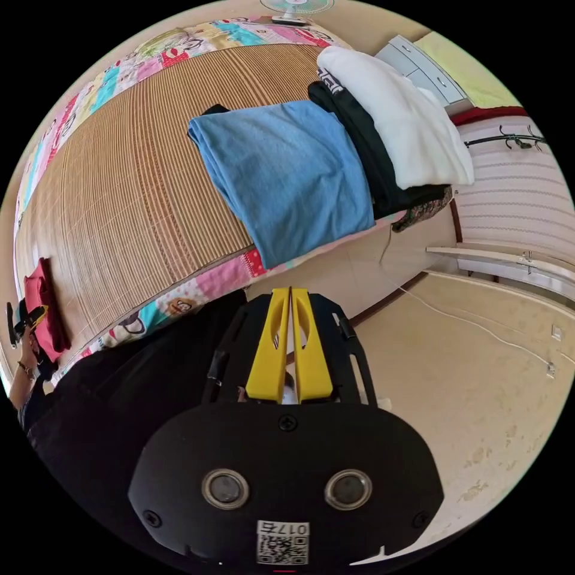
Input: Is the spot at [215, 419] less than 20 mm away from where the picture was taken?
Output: no
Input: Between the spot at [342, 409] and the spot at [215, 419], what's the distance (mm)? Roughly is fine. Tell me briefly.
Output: My estimate is 44 mm.
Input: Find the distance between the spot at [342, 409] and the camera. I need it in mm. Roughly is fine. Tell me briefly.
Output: The spot at [342, 409] sits about 48 mm away.
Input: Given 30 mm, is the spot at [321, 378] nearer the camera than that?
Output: no
